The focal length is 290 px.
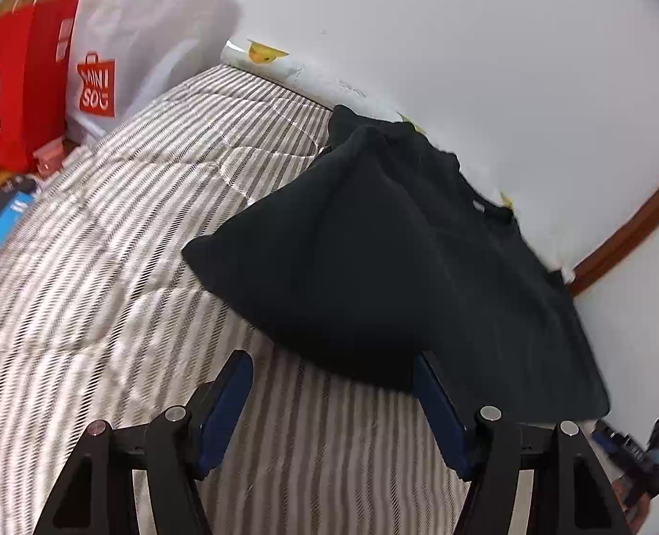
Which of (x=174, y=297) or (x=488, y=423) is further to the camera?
(x=174, y=297)

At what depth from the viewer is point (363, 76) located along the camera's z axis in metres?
0.381

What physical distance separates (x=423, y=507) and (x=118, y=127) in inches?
13.26

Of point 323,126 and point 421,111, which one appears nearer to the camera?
point 323,126

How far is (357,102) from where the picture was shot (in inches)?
14.30

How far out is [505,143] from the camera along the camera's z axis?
43.4 cm

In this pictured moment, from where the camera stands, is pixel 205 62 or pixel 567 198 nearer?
pixel 205 62

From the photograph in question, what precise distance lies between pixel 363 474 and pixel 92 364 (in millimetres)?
136

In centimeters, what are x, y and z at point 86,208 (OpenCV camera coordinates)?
(-14.0, -3.5, 12.3)

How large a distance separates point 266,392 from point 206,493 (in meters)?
0.056

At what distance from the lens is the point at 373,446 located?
0.131 metres

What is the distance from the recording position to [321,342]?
0.429 ft

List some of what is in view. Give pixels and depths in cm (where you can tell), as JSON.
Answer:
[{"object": "black T-shirt", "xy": [385, 254]}, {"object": "striped bedspread", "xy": [100, 235], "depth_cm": 12.1}]

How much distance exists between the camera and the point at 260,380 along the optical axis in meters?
0.127

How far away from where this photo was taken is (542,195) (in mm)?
500

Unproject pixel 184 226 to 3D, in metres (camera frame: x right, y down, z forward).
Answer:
(-0.084, -0.024, 0.154)

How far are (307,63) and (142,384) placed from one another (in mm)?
425

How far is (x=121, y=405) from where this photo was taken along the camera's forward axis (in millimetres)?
87
